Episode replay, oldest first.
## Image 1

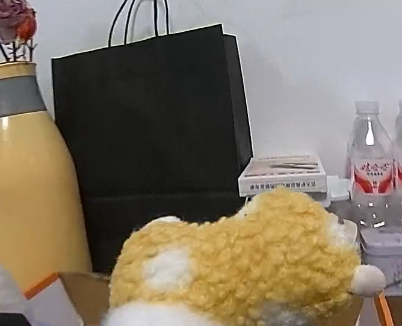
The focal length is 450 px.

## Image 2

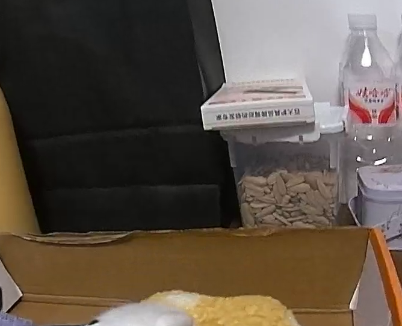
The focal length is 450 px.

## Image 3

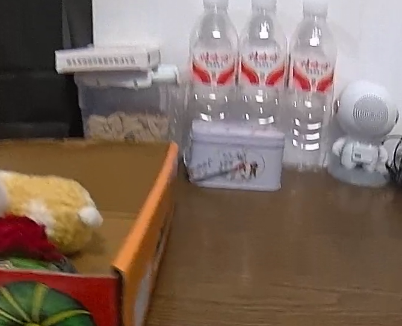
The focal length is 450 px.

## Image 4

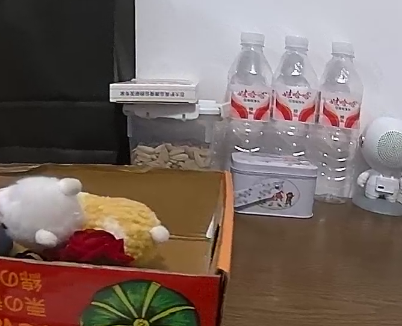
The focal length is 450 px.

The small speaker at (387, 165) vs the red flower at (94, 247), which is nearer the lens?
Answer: the red flower
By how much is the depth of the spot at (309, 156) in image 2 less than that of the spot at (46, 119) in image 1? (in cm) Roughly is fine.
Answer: 10 cm
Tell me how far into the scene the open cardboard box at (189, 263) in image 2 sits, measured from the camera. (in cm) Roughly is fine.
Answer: 33 cm
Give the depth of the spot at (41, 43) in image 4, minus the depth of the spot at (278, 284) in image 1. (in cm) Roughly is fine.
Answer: 41 cm
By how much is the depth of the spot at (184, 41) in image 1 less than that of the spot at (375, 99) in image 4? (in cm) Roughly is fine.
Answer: 10 cm
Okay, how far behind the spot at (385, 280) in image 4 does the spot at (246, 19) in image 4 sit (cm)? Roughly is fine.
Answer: 26 cm
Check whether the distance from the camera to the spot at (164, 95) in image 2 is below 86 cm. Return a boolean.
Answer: true
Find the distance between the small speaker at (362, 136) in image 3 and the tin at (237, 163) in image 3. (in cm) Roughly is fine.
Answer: 19 cm
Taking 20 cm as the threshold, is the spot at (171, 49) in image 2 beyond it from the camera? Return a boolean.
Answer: true
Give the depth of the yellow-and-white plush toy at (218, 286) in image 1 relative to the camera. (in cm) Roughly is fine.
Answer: 13 cm
